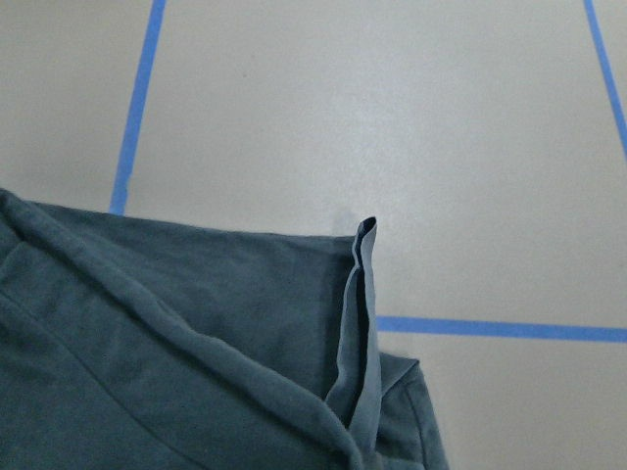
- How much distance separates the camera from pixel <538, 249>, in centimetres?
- around 33.1 cm
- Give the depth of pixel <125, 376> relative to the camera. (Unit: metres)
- around 0.247 m
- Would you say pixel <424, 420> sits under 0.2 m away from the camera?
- no
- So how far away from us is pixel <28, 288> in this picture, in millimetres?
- around 263 mm
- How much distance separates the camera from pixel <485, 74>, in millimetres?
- around 391 mm
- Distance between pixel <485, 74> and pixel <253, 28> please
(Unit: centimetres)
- around 20.1 cm
